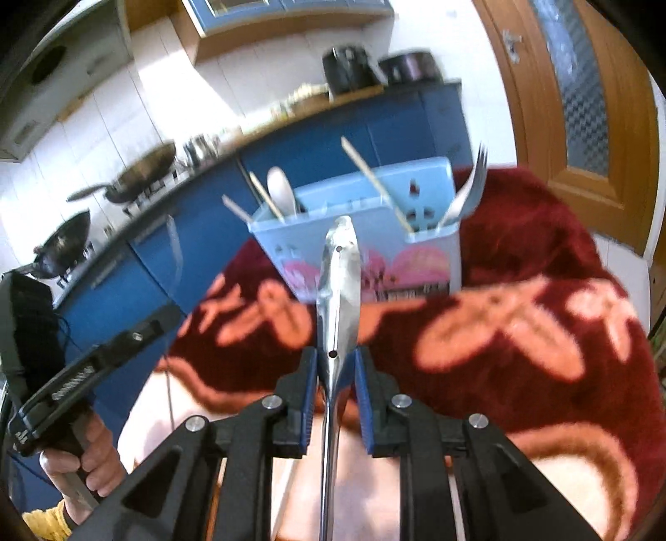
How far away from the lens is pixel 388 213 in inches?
7.08

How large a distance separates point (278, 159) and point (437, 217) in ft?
1.967

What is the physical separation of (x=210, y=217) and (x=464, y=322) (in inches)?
26.17

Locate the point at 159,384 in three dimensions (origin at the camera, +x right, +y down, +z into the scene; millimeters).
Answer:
(-243, 133, 277)

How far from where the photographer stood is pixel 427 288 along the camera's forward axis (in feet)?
0.748

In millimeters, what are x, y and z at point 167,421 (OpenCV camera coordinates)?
(-195, 155, 222)

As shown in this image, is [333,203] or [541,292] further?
[333,203]

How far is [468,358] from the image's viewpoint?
0.541 ft

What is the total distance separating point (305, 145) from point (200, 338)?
0.643 meters

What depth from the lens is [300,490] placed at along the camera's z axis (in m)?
0.134

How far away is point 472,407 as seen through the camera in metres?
0.138

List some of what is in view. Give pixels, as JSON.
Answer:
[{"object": "blue utensil box", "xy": [416, 233]}]

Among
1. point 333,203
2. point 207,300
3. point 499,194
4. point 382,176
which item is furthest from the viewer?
point 207,300

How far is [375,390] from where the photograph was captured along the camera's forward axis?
0.087m

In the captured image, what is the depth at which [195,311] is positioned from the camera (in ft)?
1.240

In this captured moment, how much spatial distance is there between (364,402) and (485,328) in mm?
143

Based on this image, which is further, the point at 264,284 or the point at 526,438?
the point at 264,284

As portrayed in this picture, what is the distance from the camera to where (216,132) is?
2.987 ft
